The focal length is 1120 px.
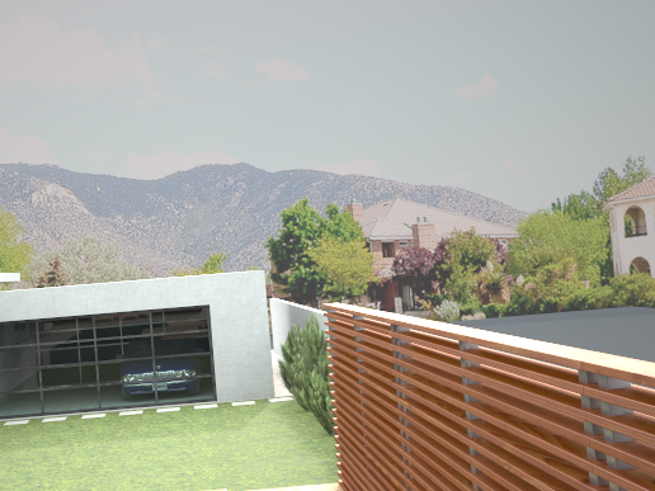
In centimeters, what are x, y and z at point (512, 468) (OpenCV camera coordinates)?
(76, 93, 488)

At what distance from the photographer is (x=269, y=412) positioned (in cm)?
2212

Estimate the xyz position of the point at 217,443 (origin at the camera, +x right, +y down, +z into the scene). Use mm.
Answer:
(-1813, 3242, 18490)

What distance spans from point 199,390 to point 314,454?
8.47m

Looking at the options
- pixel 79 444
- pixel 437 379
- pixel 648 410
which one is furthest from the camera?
pixel 79 444

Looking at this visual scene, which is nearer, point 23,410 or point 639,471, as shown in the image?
point 639,471

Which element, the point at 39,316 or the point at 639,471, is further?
the point at 39,316

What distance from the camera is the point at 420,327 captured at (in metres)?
6.50

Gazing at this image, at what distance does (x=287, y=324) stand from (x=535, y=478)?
2774 cm

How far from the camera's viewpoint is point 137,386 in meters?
24.6

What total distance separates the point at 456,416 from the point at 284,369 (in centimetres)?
1812

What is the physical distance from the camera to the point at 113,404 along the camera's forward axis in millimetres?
24499

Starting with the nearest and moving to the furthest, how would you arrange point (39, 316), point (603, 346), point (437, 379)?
point (437, 379), point (39, 316), point (603, 346)

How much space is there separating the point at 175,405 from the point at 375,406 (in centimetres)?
1665

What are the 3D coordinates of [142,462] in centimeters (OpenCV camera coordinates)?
(-281, 329, 1702)

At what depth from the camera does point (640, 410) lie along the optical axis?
3.44m

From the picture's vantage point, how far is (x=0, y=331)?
24230 millimetres

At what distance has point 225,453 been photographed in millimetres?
17356

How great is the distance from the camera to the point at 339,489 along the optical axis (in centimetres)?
1084

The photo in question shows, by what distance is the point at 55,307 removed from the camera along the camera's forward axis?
79.5 feet

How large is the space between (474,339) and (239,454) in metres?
12.3

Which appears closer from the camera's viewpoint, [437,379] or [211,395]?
[437,379]

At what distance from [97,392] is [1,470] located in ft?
23.8
